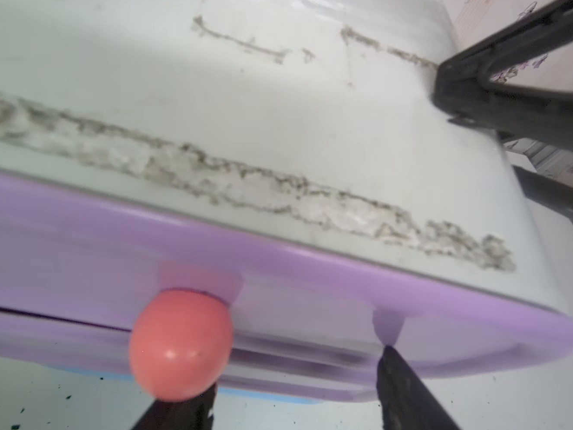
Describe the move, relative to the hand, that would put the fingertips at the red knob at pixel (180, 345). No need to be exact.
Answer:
2 cm to the left, then 3 cm up, then 2 cm back
